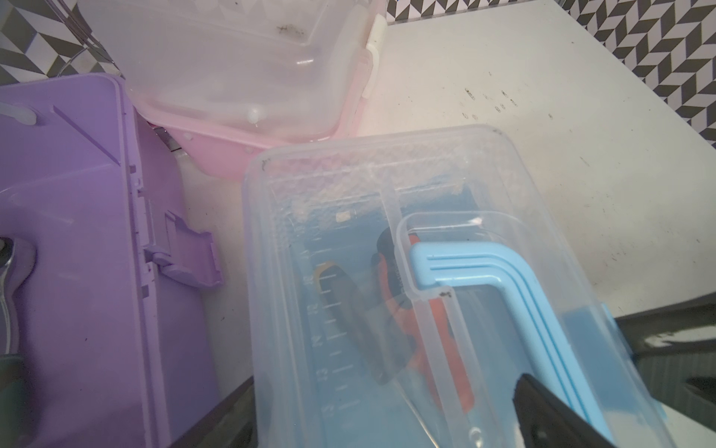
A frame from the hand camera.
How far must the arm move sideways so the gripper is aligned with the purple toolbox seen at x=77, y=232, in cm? left 25.8
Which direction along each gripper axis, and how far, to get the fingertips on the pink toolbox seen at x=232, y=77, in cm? left 9.5, up 10.0, forward 13.3
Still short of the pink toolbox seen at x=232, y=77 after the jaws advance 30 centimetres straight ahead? no
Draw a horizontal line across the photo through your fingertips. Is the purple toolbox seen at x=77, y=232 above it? yes
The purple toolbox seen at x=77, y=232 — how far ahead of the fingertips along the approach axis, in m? 0.134
